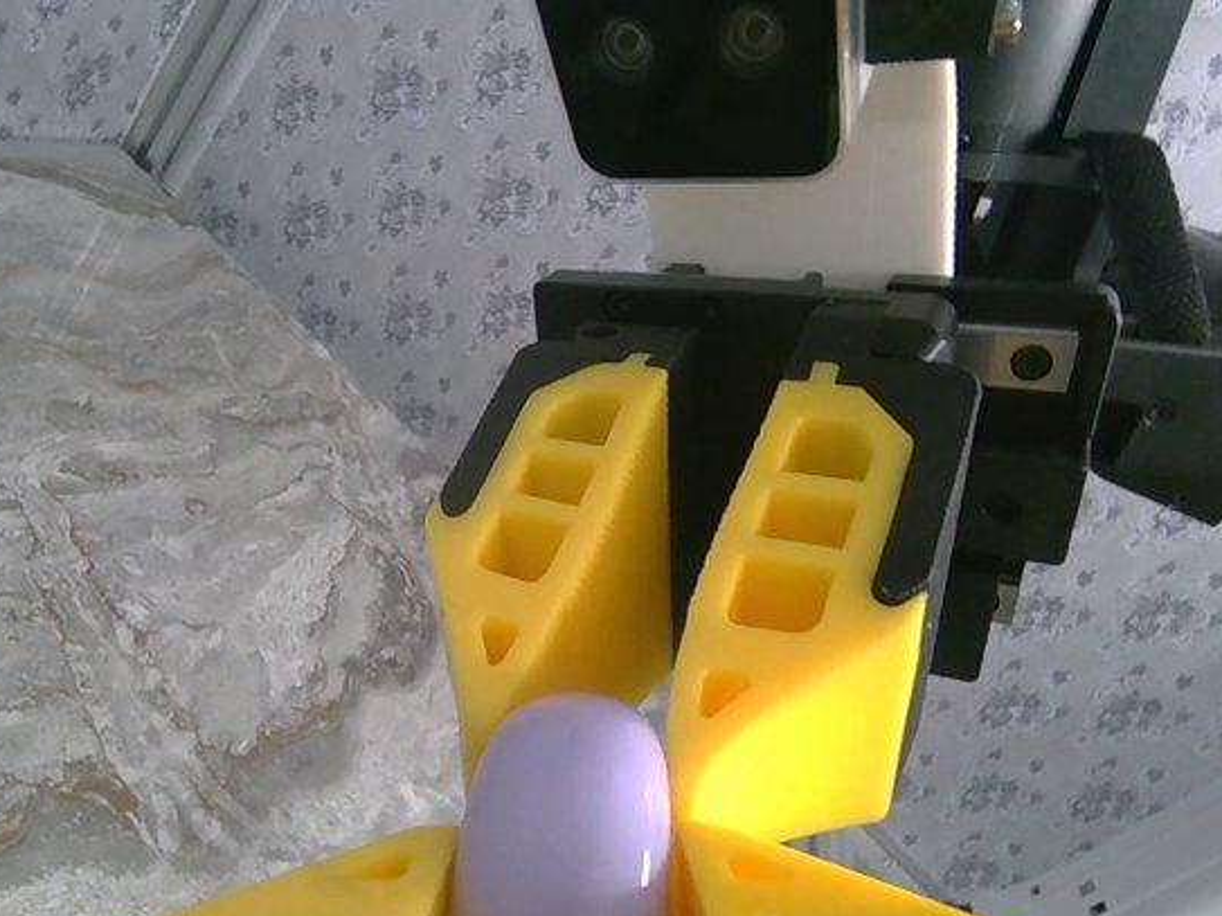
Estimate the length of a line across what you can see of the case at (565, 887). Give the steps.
Physical size ~ 1.8 cm
Edge pixels: (453, 887), (667, 887)
Size in the image = 667 - 453 = 214 px
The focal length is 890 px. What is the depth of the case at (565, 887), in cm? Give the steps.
Depth = focal length * physical size / size in the image = 890 * 1.8 / 214 = 7.5 cm
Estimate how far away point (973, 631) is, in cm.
16.2
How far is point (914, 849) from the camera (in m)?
0.767
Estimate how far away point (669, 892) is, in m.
0.077
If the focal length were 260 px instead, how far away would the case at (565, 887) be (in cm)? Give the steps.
Depth = focal length * physical size / size in the image = 260 * 1.8 / 214 = 2.2 cm
